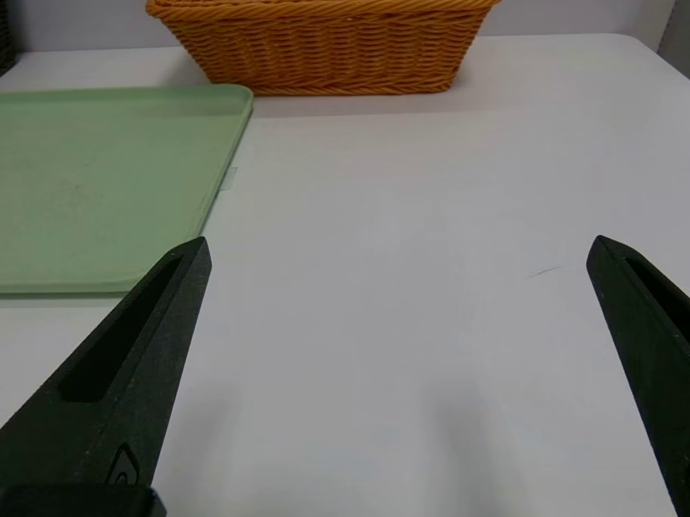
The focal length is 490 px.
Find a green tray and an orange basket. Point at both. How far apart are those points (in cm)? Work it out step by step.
Green tray: at (39, 189), depth ≈ 34.4 cm
Orange basket: at (285, 45), depth ≈ 41.2 cm
Offset in the image plane ≈ 21.1 cm
Depth offset = 41.2 − 34.4 = 6.8 cm
Distance = √(offset in the image plane² + depth offset²) = √(21.1² + 6.8²) = 22.2 cm
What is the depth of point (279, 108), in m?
0.436
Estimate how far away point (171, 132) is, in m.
0.401
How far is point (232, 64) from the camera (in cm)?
43.5
